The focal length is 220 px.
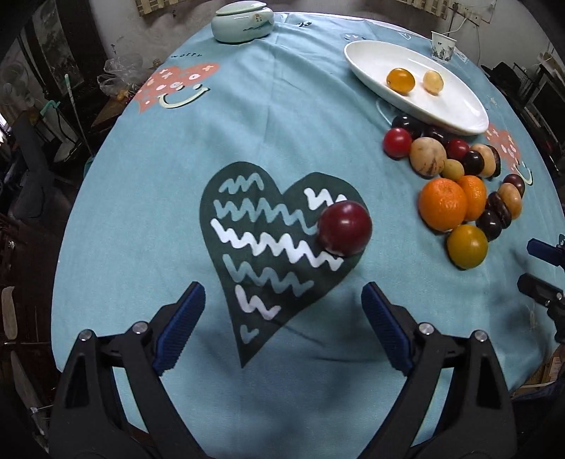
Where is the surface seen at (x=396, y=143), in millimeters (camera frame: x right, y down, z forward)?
(110, -77, 178)

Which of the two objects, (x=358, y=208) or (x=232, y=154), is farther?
(x=232, y=154)

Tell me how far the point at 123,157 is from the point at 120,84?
0.955 meters

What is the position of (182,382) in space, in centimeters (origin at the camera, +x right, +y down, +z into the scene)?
(-7.5, 11.9, 11.8)

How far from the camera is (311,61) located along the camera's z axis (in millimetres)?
255

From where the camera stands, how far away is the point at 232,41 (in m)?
0.319

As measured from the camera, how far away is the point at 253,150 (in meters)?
0.194

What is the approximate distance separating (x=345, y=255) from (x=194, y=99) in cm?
25.9

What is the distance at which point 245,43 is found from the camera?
31.4 centimetres

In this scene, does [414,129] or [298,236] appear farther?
[414,129]

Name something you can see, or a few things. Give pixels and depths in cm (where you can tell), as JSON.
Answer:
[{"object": "white oval dish", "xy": [452, 106]}, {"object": "orange fruit", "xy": [399, 80], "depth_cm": 20.9}, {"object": "pale green lidded jar", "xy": [243, 24]}, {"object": "dark red plum", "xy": [345, 227], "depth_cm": 13.4}, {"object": "paper cup", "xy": [442, 45]}, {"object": "yellow-green tomato", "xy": [467, 246], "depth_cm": 12.8}]

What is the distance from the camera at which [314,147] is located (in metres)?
0.196

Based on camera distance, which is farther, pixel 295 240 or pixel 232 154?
pixel 232 154

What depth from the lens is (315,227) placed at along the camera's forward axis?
0.519 ft

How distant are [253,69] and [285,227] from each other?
0.258 m

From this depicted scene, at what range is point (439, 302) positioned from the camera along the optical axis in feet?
0.444

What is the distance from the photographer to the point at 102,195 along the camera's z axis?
0.183 m

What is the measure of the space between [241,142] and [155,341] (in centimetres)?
18.4
